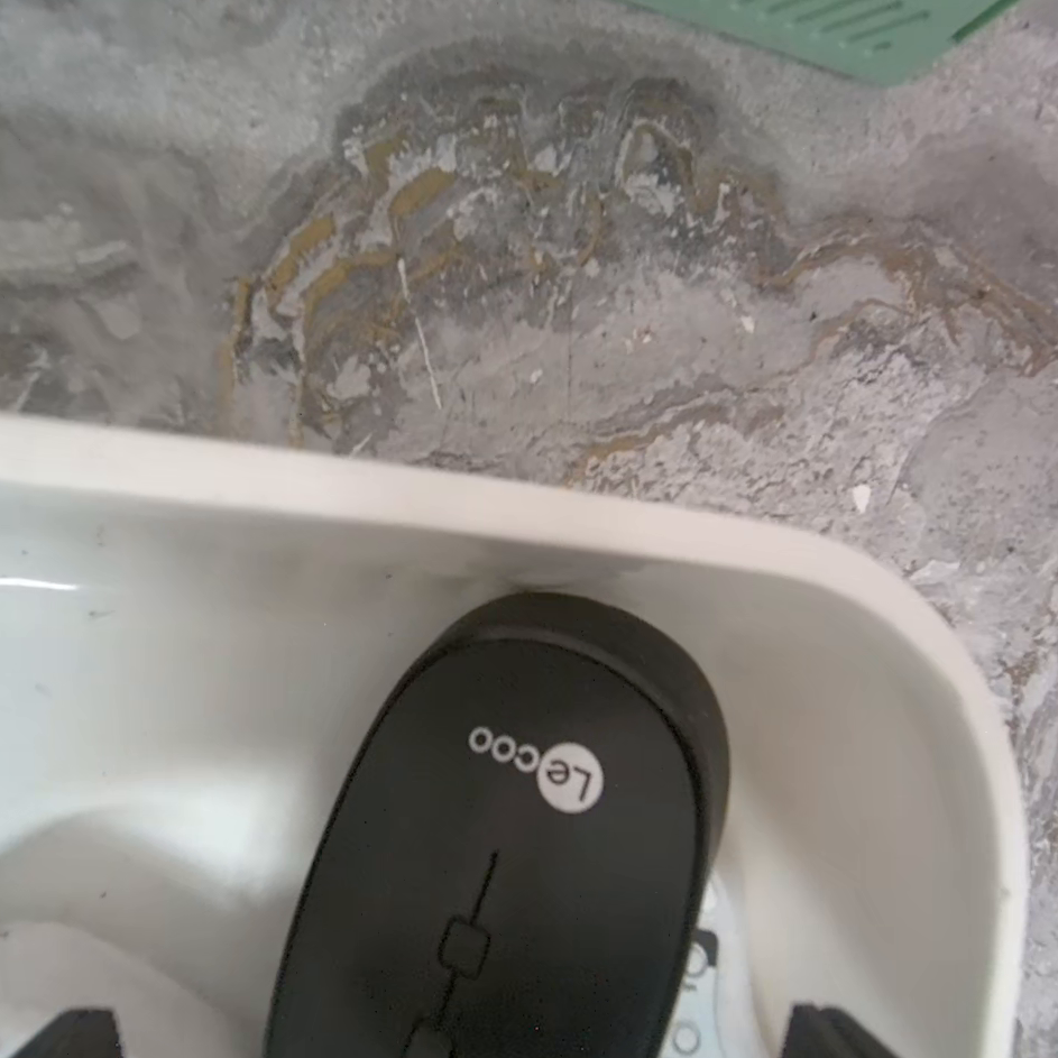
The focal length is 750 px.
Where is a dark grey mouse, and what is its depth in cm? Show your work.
Pixel: (513, 864)
Edges: (308, 875), (678, 985)
Apparent size = √((678 − 308)² + (985 − 875)²) = 386 px
True size ≈ 5.7 cm
Depth = focal length × true size ÷ apparent size = 750 × 5.7 ÷ 386 = 11.1 cm
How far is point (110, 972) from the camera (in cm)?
11.7
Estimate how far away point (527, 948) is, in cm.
11.0
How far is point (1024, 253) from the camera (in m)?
0.182
